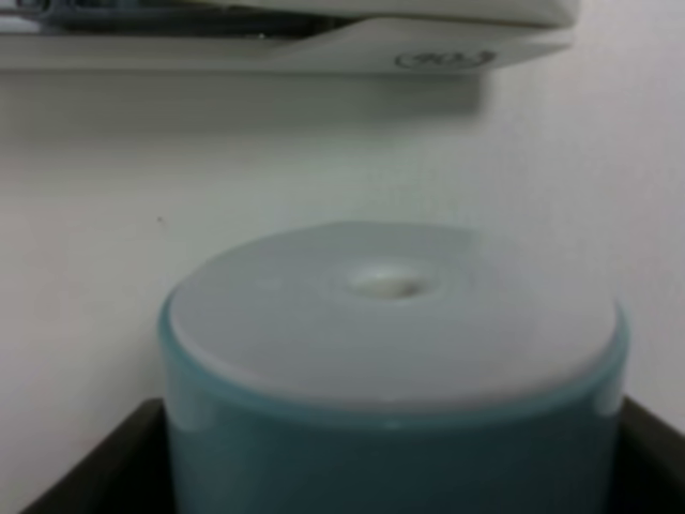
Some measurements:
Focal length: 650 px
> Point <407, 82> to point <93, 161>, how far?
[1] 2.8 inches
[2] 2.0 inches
[1] 2.8 inches
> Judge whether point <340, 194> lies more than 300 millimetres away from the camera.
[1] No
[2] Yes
[1] No
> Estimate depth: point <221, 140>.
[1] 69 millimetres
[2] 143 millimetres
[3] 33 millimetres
[2] 143 millimetres
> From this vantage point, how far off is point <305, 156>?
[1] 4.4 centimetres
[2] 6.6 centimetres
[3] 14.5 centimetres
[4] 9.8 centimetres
[3] 14.5 centimetres
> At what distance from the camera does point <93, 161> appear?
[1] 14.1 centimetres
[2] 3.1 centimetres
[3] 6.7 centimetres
[1] 14.1 centimetres
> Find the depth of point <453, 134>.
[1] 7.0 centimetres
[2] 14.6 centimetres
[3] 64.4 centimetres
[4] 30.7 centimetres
[2] 14.6 centimetres
